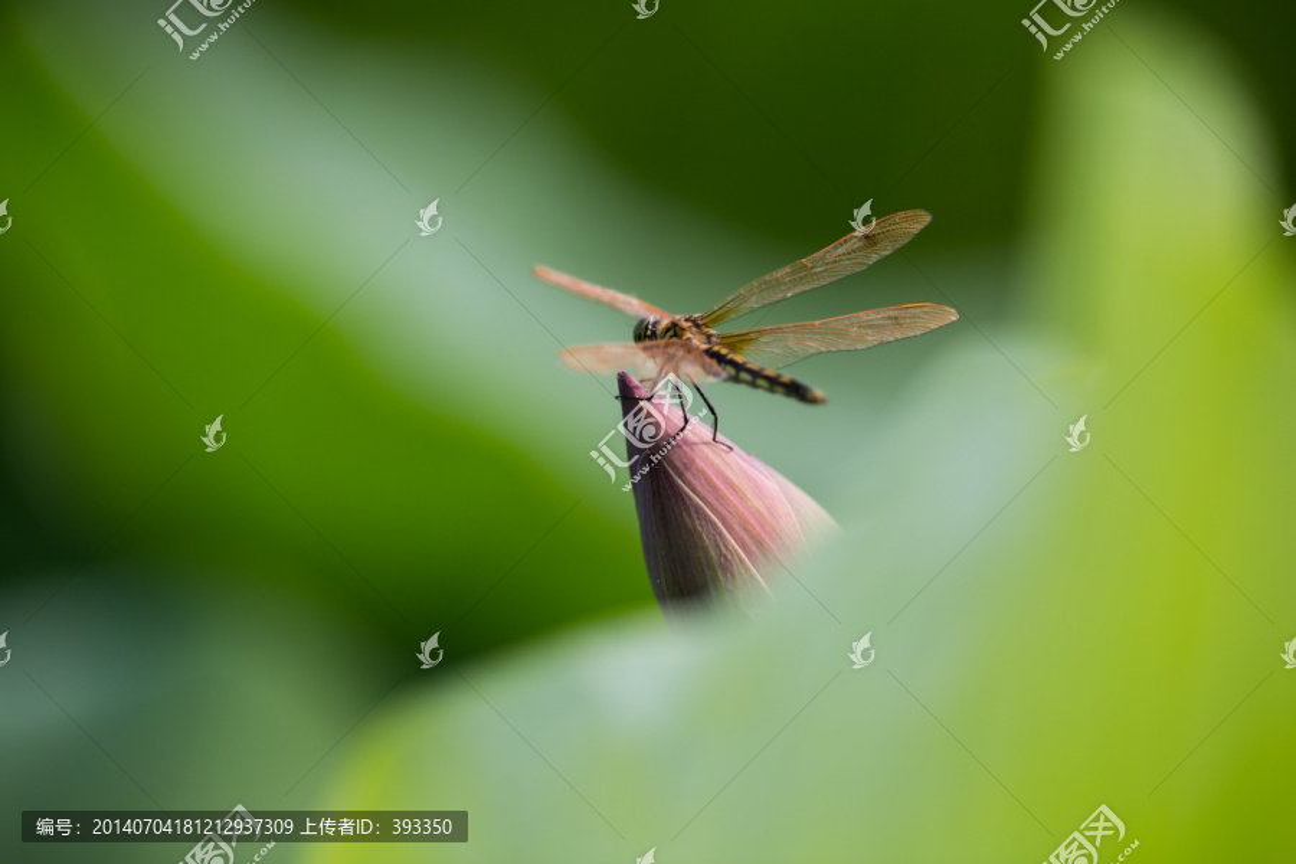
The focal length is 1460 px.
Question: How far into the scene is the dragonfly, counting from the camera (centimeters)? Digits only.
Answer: 22.2

